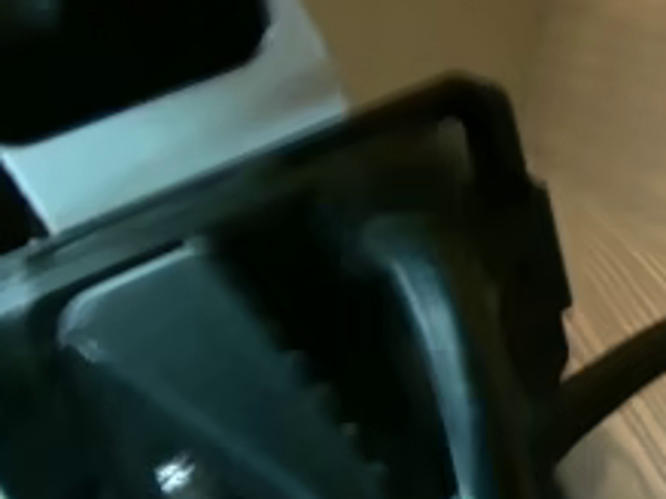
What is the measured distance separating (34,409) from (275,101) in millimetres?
55

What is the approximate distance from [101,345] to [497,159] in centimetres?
7.4

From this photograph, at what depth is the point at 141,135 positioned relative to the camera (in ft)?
0.477

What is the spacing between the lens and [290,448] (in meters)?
0.118

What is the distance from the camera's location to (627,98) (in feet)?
1.897

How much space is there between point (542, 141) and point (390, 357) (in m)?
0.628

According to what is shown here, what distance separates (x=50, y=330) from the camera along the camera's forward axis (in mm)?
138

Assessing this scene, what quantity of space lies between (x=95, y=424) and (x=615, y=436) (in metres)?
0.439

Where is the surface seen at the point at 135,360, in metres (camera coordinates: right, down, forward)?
(-0.023, 0.014, 0.126)

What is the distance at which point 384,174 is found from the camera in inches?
5.86

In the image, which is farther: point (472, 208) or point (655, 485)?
point (655, 485)

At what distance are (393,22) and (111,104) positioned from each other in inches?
26.05

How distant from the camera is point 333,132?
15.7cm

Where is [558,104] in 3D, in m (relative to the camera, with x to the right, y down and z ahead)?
(0.163, -0.104, 0.702)

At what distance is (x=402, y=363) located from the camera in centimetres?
12.8

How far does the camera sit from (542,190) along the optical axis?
0.174 m

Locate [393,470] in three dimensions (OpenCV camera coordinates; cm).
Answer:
(0.8, 2.7, 11.9)

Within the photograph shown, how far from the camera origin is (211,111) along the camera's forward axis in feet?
0.482

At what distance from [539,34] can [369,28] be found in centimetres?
13.3
